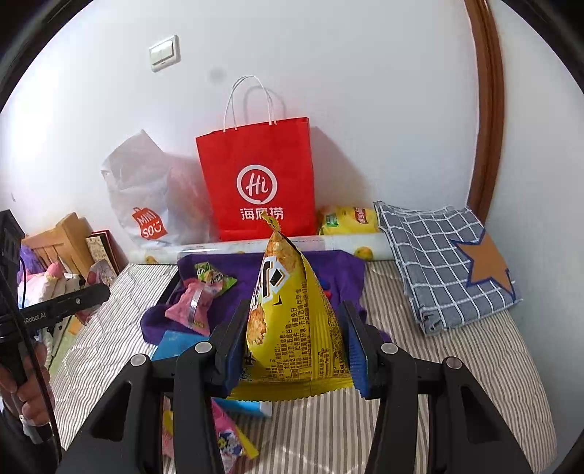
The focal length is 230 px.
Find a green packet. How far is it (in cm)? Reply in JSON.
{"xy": [207, 274], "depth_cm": 38.1}
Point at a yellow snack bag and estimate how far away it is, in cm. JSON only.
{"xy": [295, 356], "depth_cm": 8.4}
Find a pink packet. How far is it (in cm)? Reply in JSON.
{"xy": [189, 311], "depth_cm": 30.7}
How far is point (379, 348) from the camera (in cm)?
7.5
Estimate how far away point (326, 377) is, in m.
0.084
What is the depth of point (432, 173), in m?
0.478
